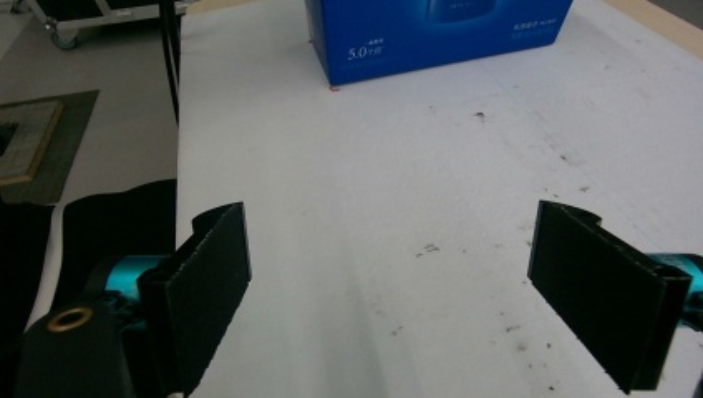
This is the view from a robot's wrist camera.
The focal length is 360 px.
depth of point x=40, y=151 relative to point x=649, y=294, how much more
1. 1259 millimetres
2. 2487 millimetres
1
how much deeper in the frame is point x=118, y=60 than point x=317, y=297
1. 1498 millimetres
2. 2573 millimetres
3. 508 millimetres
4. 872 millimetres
1
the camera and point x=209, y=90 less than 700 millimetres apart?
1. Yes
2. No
1
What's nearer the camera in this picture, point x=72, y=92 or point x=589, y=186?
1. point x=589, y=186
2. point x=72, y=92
1
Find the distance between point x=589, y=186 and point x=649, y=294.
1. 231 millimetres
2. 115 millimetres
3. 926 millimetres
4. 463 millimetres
1
